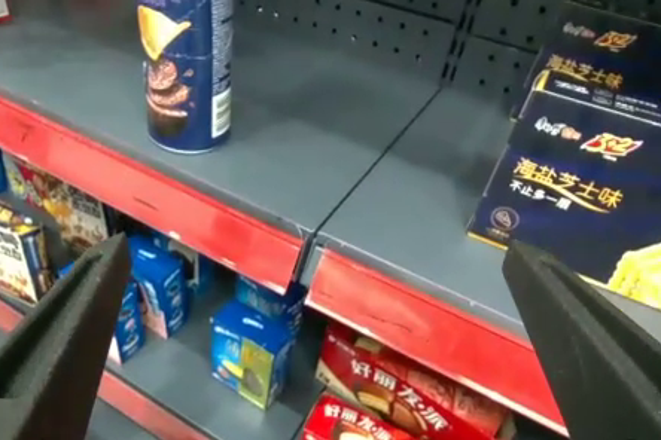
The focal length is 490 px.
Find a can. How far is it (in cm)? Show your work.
Location: (185, 24)
Opposite edges: (145, 76), (230, 76)
Apparent size = 230 − 145 = 85 px
Real size ≈ 5.6 cm
Depth = focal length × real size / apparent size = 490 × 5.6 / 85 = 32.3 cm
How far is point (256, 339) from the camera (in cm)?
57.1
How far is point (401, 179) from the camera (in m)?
0.359
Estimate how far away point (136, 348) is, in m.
0.686
